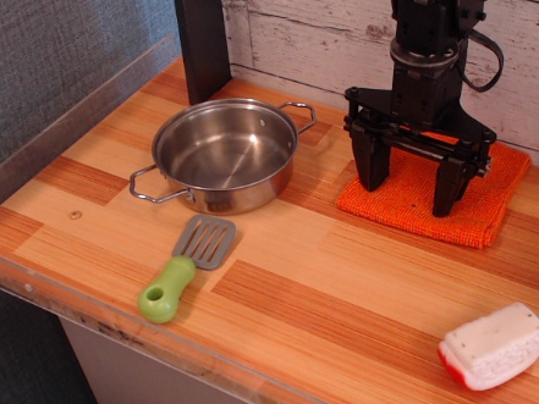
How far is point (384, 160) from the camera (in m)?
0.514
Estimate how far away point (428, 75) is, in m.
0.431
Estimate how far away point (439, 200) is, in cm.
48.1
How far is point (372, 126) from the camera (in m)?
0.485
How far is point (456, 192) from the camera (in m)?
0.469
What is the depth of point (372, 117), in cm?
48.2
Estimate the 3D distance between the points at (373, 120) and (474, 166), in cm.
7.4
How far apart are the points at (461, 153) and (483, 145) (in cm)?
1.5
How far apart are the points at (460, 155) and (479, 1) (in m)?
0.091
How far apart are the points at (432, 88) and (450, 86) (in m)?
0.025
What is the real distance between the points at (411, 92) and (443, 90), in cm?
2.0
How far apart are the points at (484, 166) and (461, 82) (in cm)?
5.8
